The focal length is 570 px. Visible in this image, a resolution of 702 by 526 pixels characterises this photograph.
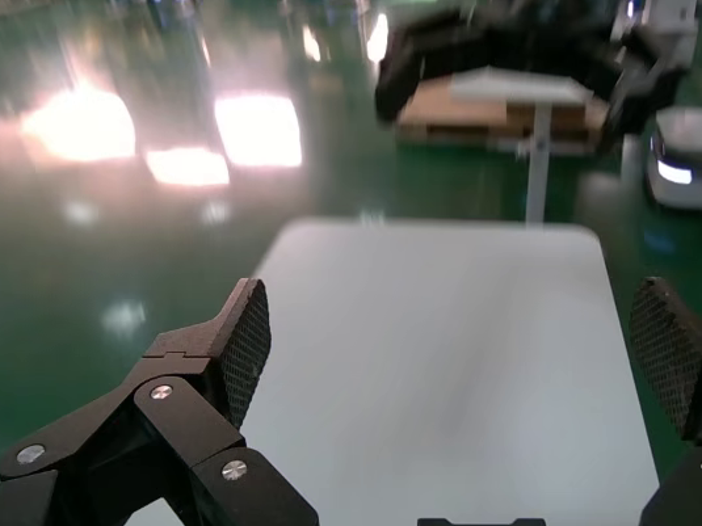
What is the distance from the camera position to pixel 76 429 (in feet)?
0.339

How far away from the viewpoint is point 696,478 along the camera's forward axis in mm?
79

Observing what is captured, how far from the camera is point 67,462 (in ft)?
0.318

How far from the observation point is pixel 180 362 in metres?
0.123

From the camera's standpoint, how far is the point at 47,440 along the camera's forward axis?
0.332 ft

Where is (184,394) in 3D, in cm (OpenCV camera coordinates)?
(-3.1, 2.5, 11.0)

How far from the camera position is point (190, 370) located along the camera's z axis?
0.120 metres

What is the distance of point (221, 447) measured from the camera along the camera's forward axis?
0.311 ft

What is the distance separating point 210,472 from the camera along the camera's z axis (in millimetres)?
90

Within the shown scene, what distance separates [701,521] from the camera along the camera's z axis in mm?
72

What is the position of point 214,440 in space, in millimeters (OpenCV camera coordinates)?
(-22, 29, 97)
